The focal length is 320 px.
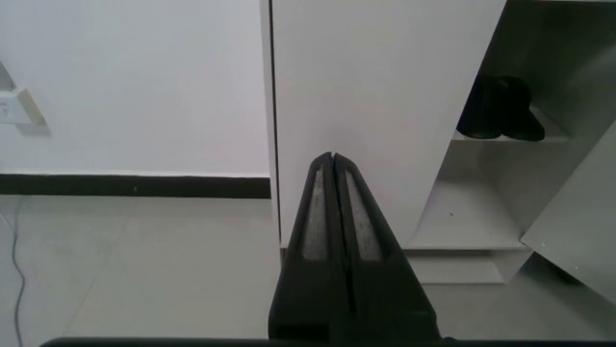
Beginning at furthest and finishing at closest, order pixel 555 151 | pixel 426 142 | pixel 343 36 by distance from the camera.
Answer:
pixel 555 151 > pixel 426 142 > pixel 343 36

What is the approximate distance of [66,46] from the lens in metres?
0.623

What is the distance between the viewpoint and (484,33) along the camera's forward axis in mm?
350

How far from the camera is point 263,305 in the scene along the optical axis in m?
0.670

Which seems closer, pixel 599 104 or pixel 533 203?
pixel 599 104

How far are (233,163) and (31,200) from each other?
0.568 meters

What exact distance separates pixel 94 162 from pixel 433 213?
2.705 feet

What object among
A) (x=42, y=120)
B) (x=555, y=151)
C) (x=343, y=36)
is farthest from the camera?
(x=42, y=120)

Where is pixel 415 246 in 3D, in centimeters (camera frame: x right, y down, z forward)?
(21.0, 13.4, 62.2)

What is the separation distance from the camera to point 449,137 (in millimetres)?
442

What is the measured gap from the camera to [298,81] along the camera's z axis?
0.373 metres

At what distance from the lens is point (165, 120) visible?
0.732m

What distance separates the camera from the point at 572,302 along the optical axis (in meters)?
0.704

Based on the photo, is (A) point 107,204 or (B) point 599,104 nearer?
(B) point 599,104

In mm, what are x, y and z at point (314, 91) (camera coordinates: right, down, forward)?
(8, -103, 382)

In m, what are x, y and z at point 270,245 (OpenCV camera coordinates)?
(-0.089, 0.164, 0.772)

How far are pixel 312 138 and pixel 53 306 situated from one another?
0.666 meters

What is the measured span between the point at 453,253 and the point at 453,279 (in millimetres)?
66

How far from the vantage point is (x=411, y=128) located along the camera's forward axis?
428 millimetres

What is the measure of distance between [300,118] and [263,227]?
46.8cm

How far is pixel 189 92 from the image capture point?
685 millimetres

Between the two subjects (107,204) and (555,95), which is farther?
(107,204)

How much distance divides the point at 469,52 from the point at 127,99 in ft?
2.191
